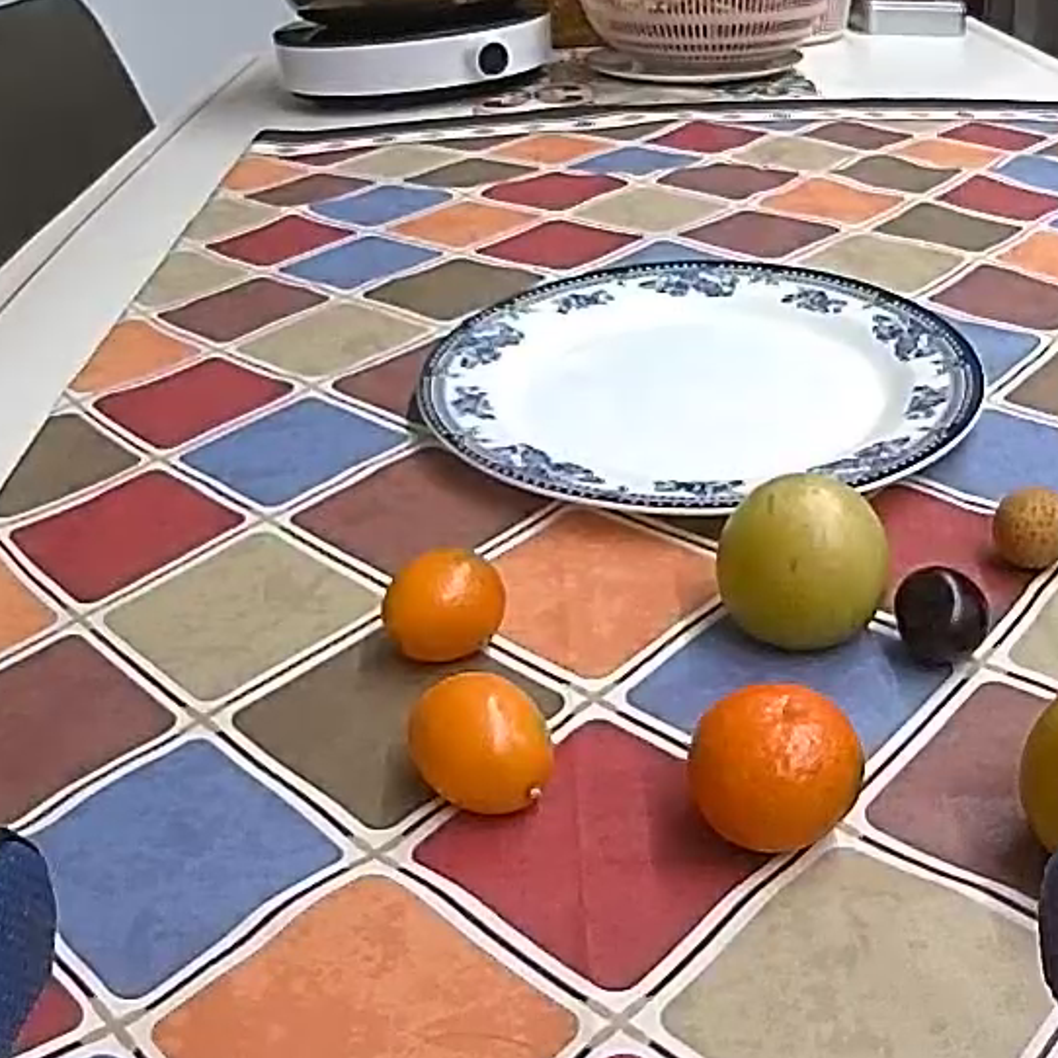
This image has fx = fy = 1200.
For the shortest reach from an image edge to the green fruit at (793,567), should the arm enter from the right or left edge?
right
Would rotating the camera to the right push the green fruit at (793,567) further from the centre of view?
no
